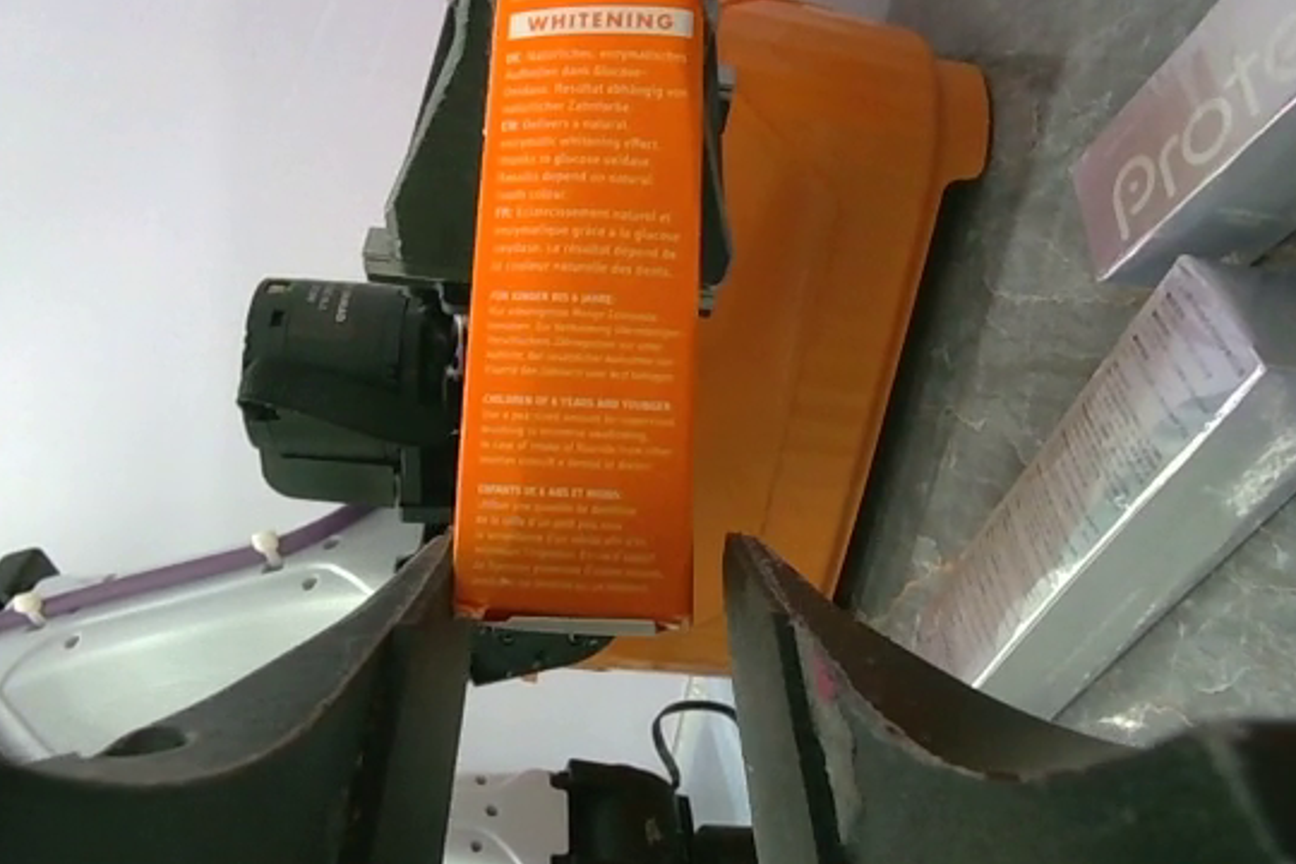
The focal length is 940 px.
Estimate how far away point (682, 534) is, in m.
0.127
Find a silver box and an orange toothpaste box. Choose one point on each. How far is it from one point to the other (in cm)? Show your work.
Silver box: at (1237, 382), depth ≈ 21.4 cm
Orange toothpaste box: at (582, 325), depth ≈ 13.1 cm
Gap in the image plane ≈ 14.9 cm
Depth gap = 21.4 − 13.1 = 8.3 cm
Straight-line distance = √(gap in the image plane² + depth gap²) = √(14.9² + 8.3²) = 17.1 cm
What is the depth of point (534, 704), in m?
0.814
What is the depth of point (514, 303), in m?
0.133
